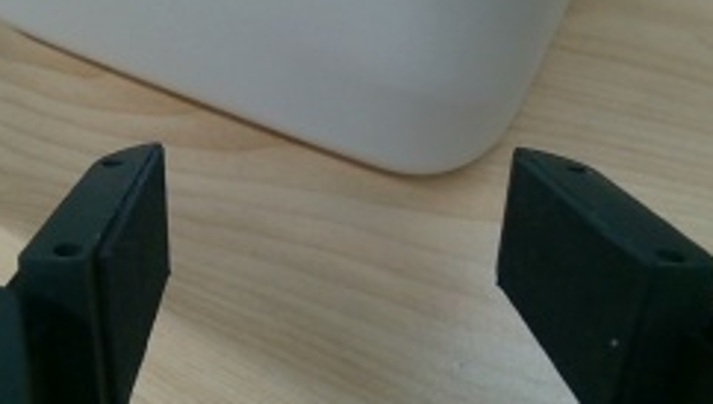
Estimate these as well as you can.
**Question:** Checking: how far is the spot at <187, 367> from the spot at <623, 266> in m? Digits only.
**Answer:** 0.151

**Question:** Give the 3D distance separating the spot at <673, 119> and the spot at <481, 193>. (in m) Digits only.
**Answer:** 0.075

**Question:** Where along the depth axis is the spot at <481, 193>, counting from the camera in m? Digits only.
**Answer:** 0.225

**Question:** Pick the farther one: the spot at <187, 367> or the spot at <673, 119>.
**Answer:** spot at <673, 119>

